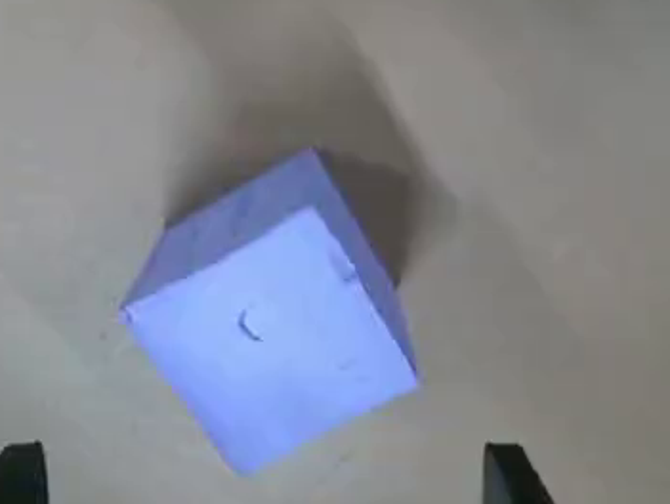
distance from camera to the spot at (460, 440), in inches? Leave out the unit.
10.9
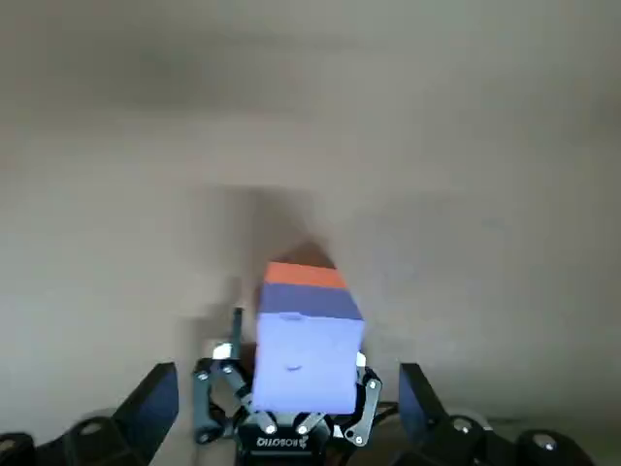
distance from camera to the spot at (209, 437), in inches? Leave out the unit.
10.8
